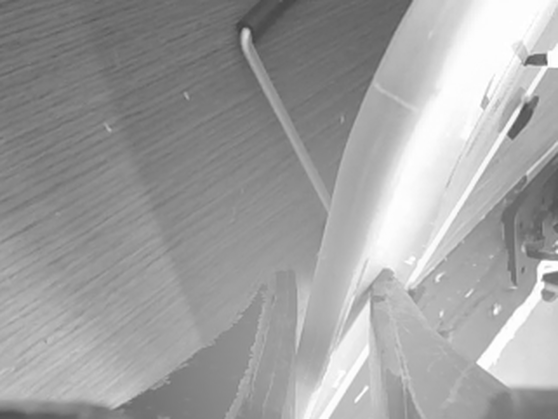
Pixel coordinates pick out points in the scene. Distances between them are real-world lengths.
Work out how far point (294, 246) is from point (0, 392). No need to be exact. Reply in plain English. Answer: In the real scene, point (294, 246) and point (0, 392) are separated by 140 mm, point to point.
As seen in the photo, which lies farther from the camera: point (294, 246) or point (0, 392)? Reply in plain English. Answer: Of the two, point (294, 246) and point (0, 392), the farther is point (294, 246).
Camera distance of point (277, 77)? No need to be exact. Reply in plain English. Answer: Point (277, 77) appears at a camera distance of 289 mm.
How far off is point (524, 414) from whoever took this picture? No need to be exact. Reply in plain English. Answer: Looking through the camera, point (524, 414) is about 35 mm away.
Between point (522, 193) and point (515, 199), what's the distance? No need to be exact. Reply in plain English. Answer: The distance of point (522, 193) from point (515, 199) is about 9 mm.
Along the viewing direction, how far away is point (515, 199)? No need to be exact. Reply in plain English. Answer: The camera depth at point (515, 199) is 496 mm.
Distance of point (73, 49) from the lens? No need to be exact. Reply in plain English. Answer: The range from the camera to point (73, 49) is 220 mm.
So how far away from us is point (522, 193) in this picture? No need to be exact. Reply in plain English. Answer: The distance from the camera to point (522, 193) comes out to 500 mm.
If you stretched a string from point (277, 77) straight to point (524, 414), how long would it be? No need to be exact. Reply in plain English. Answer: The distance of point (277, 77) from point (524, 414) is about 264 mm.
